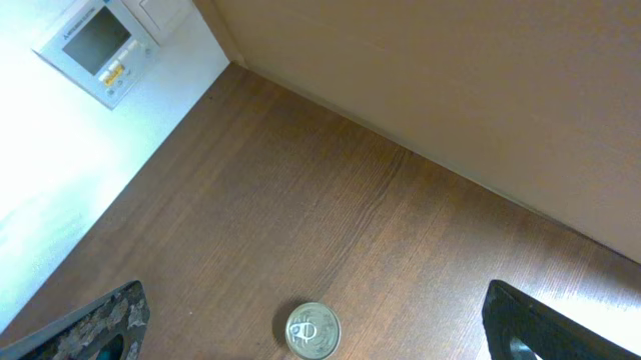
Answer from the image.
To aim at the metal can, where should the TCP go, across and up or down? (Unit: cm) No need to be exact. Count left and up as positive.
[1, -30]

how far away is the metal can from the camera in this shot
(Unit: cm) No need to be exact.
44

